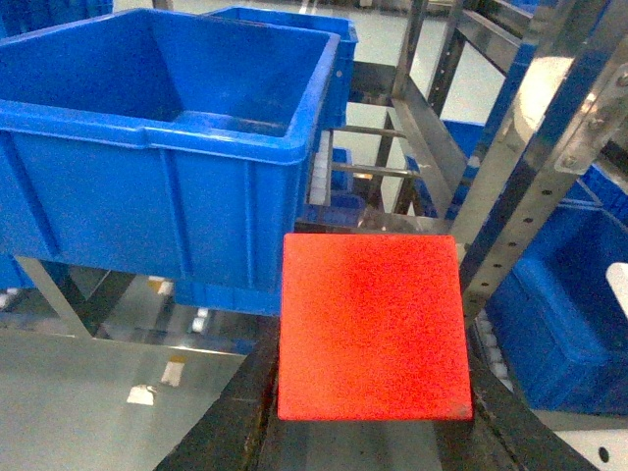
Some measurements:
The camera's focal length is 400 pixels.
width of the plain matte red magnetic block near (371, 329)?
about 34 millimeters
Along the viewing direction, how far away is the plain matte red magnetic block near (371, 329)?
about 73 millimeters
